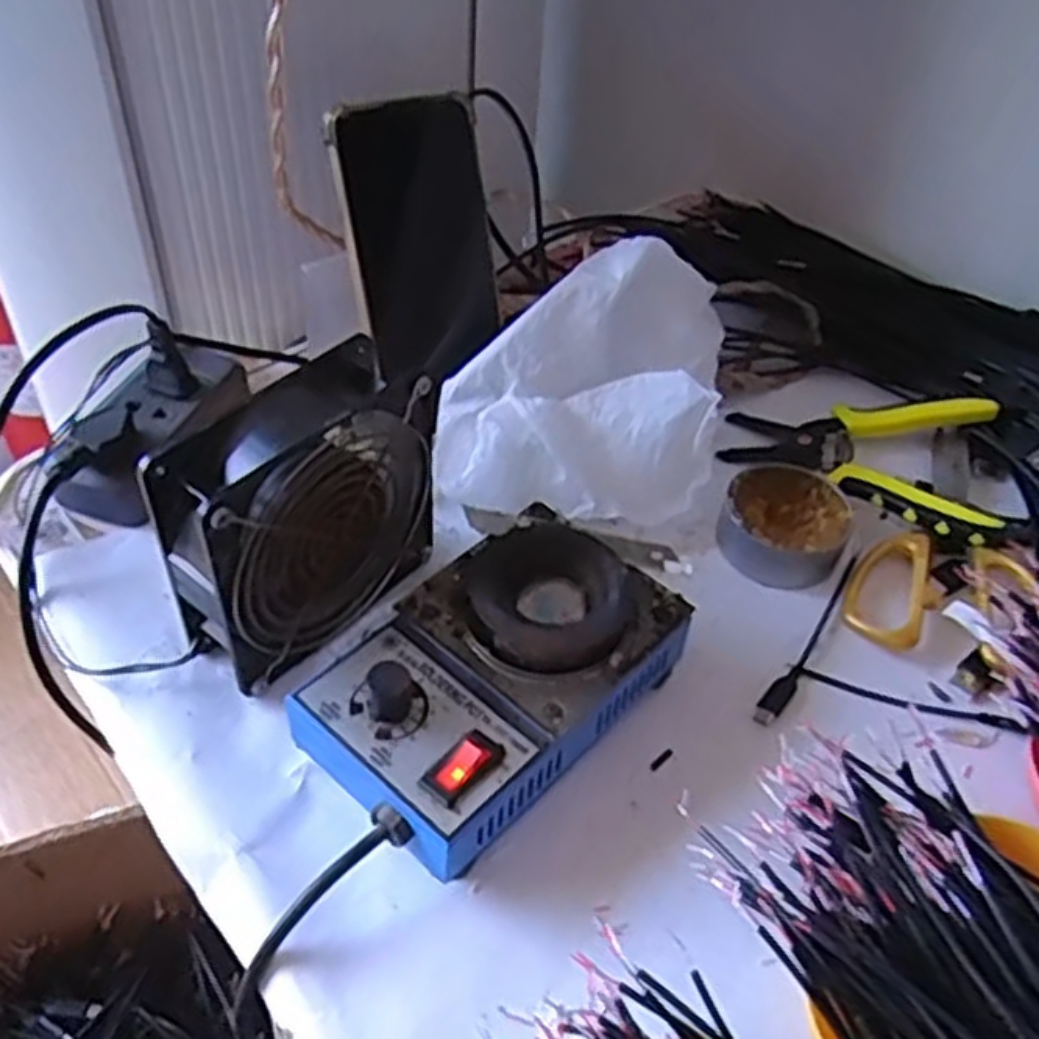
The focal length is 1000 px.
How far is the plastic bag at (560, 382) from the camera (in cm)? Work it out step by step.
Edge pixels: (440, 396), (719, 396)
Physical size parallel to the image plane ≈ 14.7 cm
Size in pixels = 719 − 440 = 279 px
Depth = focal length × physical size / size in pixels = 1000 × 14.7 / 279 = 52.7 cm
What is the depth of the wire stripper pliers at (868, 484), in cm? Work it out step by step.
Edge pixels: (725, 420), (997, 403)
Physical size parallel to the image plane ≈ 15.2 cm
Size in pixels = √((997 − 725)² + (420 − 403)²) = 273 px
Depth = focal length × physical size / size in pixels = 1000 × 15.2 / 273 = 55.7 cm
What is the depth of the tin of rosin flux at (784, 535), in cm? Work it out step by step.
Edge pixels: (716, 527), (851, 527)
Physical size parallel to the image plane ≈ 7.0 cm
Size in pixels = 851 − 716 = 135 px
Depth = focal length × physical size / size in pixels = 1000 × 7.0 / 135 = 51.9 cm
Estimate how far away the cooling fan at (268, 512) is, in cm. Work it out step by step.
Edge pixels: (167, 574), (430, 409)
Physical size parallel to the image plane ≈ 13.4 cm
Size in pixels = √((430 − 167)² + (574 − 409)²) = 310 px
Depth = focal length × physical size / size in pixels = 1000 × 13.4 / 310 = 43.2 cm
